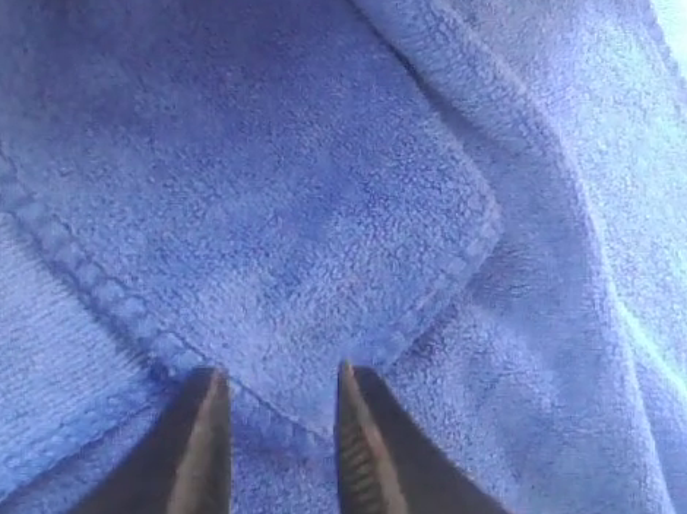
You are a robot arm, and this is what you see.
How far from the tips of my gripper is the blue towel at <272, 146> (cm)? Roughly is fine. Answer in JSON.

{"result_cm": 7}

